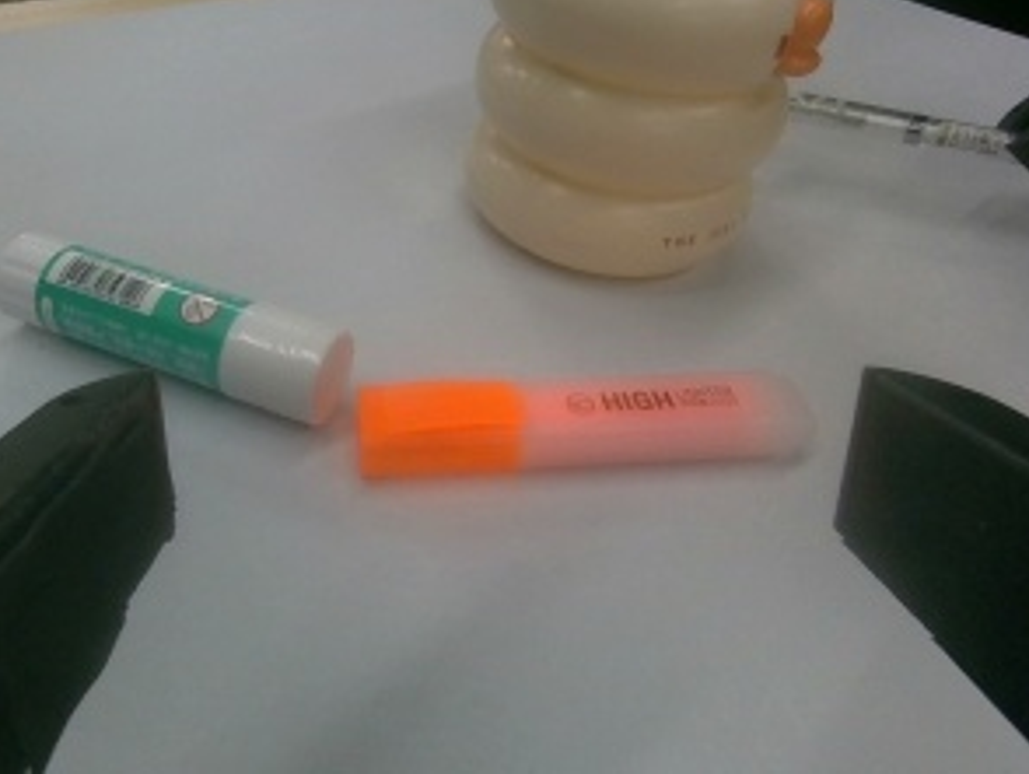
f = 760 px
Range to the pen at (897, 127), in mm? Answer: Close to 294 millimetres.
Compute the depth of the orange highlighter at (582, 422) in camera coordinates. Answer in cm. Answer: Roughly 18.7 centimetres from the viewpoint.
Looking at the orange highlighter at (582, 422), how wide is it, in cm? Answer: Around 2.1 centimetres, I'd say.
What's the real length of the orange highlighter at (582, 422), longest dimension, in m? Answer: I make the orange highlighter at (582, 422) about 0.115 metres.
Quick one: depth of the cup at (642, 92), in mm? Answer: The cup at (642, 92) sits about 211 millimetres away.
